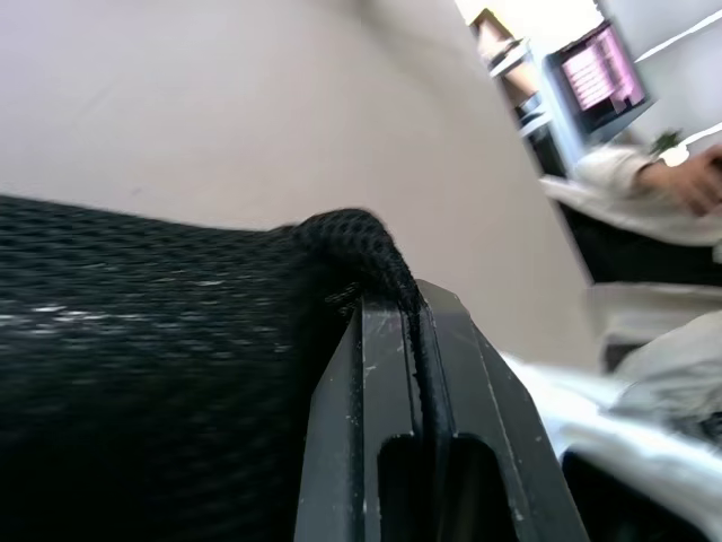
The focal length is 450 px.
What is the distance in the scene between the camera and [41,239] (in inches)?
3.31

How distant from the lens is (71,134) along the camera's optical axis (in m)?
0.139

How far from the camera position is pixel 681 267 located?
83.7 cm

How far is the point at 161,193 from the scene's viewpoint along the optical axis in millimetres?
158

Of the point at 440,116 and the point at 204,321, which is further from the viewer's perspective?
the point at 440,116

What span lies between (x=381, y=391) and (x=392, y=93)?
311 mm

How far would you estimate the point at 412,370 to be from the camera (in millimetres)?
64

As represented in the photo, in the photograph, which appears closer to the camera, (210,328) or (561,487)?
(561,487)

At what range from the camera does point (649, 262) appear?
0.860m

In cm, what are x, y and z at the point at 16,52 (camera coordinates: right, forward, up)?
(-10.6, 13.5, 6.8)

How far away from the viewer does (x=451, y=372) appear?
63 millimetres

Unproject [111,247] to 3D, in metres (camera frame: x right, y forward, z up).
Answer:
(-0.051, 0.090, 0.005)

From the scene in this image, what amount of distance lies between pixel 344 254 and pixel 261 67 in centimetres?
18.3

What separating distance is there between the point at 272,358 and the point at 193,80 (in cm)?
15.9

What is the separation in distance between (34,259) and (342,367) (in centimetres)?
6.2

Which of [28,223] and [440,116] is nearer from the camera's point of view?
[28,223]

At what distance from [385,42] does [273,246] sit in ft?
1.040

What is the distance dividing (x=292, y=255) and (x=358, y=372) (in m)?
0.036

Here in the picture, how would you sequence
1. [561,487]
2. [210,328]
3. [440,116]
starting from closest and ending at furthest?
[561,487]
[210,328]
[440,116]

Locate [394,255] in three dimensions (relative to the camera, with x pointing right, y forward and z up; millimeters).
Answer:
(6, 81, 3)

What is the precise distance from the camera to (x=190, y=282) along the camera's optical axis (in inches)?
3.36

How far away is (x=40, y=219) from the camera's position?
88 millimetres

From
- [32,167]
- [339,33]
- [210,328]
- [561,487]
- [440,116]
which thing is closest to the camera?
[561,487]
